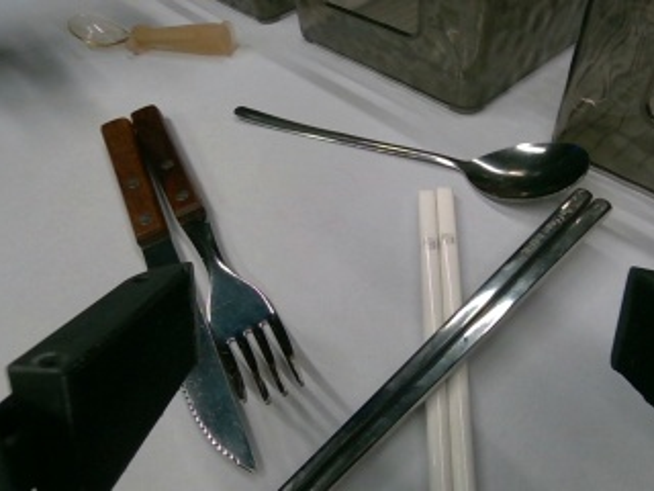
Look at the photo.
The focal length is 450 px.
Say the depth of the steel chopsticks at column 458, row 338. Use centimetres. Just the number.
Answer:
14.4
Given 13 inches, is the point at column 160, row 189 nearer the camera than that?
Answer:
Yep.
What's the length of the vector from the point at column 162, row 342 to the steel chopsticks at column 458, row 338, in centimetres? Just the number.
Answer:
9.8
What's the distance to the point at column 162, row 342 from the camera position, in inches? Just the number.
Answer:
3.1
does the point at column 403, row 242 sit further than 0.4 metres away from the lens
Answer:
Nope.
